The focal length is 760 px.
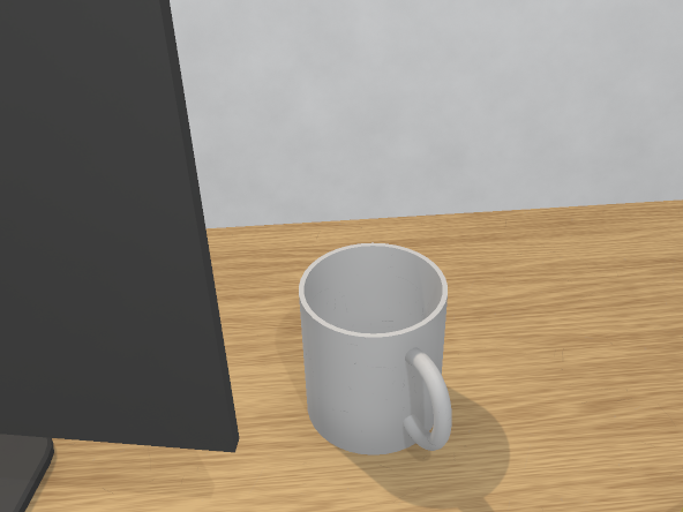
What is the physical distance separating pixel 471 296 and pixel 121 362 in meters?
0.332

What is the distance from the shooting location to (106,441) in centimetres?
34.2

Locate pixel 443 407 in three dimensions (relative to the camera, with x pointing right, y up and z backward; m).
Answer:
(0.054, -0.081, -0.404)

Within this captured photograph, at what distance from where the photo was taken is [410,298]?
1.601ft

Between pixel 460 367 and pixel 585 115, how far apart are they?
1.322 feet

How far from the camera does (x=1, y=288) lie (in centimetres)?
29.3

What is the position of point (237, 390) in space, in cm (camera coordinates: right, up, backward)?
(-7.0, -9.0, -51.2)

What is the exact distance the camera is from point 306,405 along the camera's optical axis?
500 mm

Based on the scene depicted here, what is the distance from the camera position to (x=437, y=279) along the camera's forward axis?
45.1 cm

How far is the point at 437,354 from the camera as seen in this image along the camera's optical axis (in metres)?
0.444

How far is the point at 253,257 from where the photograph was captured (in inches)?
24.82

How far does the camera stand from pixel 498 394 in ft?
1.646

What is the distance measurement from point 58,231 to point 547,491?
313 mm
